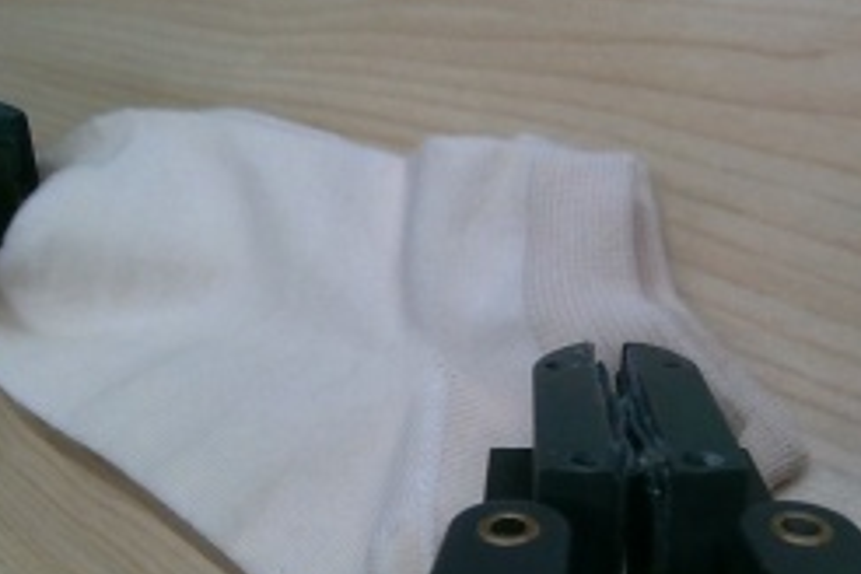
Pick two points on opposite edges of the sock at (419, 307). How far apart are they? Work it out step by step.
Actual size ~ 12.2 cm
Endpoints: (70, 435), (656, 222)
Size in the image = sqrt((656 - 70)**2 + (435 - 222)**2) = 624 px
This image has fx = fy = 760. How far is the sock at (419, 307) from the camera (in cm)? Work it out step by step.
Depth = focal length * actual size / size in the image = 760 * 12.2 / 624 = 14.9 cm
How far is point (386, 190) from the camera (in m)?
0.164
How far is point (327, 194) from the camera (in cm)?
16.8
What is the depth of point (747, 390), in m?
0.116
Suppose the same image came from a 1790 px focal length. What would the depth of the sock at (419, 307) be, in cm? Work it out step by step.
Depth = focal length * actual size / size in the image = 1790 * 12.2 / 624 = 35.0 cm
